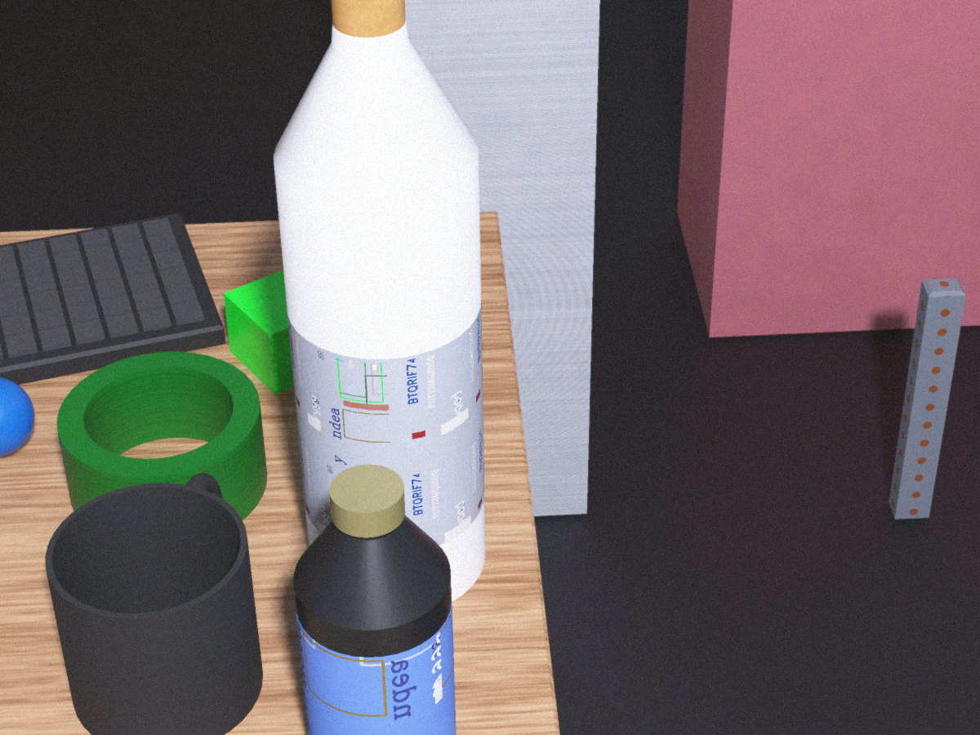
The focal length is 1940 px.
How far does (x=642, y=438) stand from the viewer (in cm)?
245.4

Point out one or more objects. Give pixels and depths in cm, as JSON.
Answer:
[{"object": "bottle", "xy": [385, 282], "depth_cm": 81.9}, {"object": "mug", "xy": [169, 649], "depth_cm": 83.0}]

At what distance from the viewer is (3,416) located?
101.0cm

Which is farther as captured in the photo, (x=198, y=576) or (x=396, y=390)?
(x=198, y=576)

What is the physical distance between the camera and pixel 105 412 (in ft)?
3.327

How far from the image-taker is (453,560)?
3.046 feet

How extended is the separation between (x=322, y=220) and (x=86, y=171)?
226.9 cm

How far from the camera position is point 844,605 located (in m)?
2.207

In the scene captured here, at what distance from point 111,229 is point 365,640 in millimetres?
484

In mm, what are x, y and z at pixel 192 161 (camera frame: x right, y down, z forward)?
(-463, -321, 3013)

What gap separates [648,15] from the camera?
3.395 meters

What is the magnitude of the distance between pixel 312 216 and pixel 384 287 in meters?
0.043

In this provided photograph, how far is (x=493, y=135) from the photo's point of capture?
2.012m

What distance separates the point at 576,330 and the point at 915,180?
1.928 ft

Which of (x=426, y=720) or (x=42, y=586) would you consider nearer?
(x=426, y=720)

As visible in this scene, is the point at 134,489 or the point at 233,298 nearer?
the point at 134,489

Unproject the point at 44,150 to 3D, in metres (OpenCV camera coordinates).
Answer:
(-0.701, -0.341, 3.044)

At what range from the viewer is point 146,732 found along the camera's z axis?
85.8 centimetres
